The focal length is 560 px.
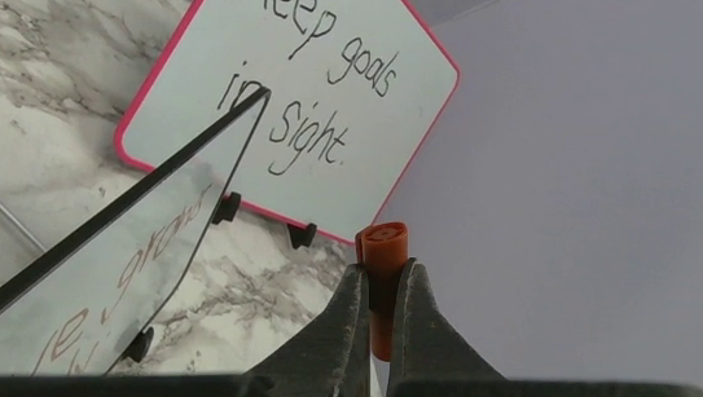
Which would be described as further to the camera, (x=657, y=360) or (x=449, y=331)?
(x=657, y=360)

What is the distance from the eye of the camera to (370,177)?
0.77 m

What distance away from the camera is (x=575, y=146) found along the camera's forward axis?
0.79 meters

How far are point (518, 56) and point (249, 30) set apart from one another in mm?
485

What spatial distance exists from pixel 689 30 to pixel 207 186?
713 mm

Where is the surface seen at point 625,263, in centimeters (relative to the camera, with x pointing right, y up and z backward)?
(37.9, -9.0, -73.4)

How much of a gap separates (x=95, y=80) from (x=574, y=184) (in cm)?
61.3

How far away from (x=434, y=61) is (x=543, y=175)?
0.24m

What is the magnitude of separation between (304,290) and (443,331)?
2.132 feet

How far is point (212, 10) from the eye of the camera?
498mm

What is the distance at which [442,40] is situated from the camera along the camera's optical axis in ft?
3.01

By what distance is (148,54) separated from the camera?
2.018 ft

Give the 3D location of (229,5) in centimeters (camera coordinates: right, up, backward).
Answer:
(-10.5, 16.8, -50.5)

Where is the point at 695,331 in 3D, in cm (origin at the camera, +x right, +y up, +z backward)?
(44.8, -17.4, -67.9)

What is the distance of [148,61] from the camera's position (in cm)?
61.1

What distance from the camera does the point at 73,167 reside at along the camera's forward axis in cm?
47.8

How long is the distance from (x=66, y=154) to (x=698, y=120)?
29.30 inches

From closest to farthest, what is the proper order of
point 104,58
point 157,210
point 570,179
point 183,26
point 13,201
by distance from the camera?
point 157,210 → point 13,201 → point 183,26 → point 104,58 → point 570,179

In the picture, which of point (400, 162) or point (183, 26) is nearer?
point (183, 26)

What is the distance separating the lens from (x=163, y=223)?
31.3 cm

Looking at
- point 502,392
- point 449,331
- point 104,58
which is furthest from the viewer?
point 104,58

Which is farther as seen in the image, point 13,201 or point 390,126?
point 390,126

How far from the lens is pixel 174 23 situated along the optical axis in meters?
0.68
